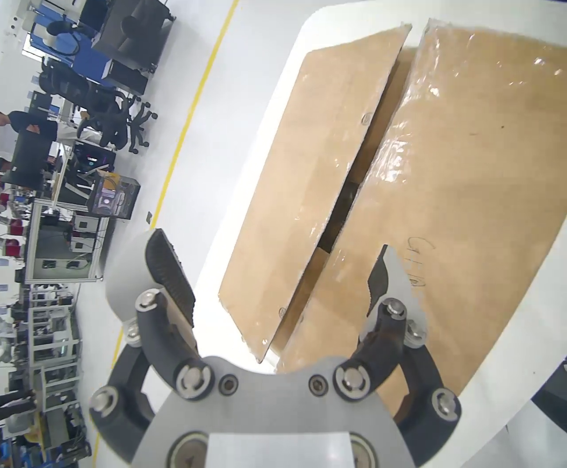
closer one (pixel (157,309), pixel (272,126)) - pixel (157,309)
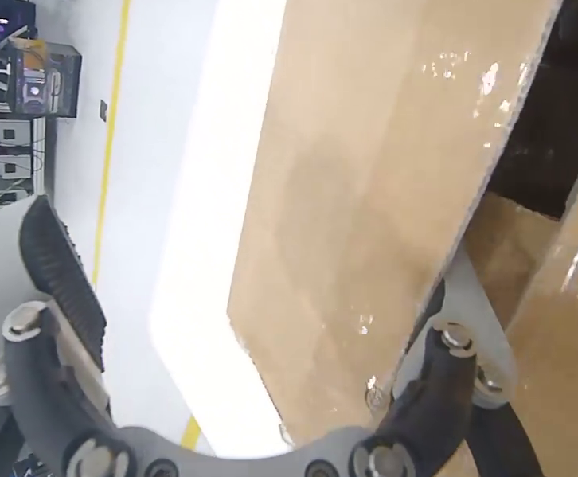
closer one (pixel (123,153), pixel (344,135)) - pixel (344,135)
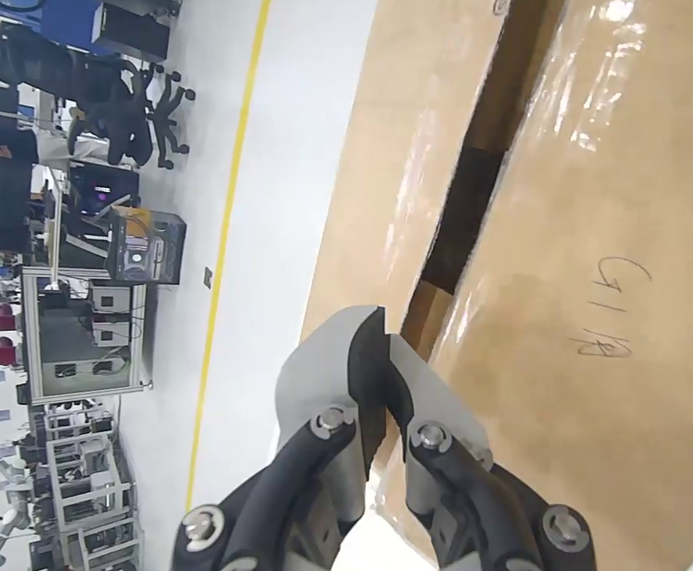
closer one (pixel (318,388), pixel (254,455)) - pixel (318,388)
